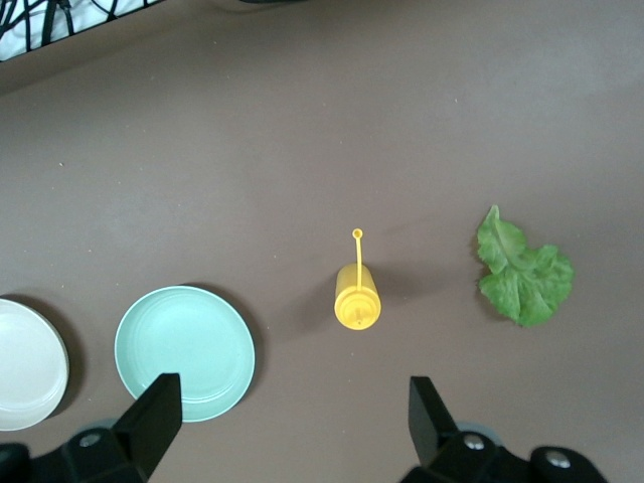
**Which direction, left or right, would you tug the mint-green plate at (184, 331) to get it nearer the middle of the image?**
right

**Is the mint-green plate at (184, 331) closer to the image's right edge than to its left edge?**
no

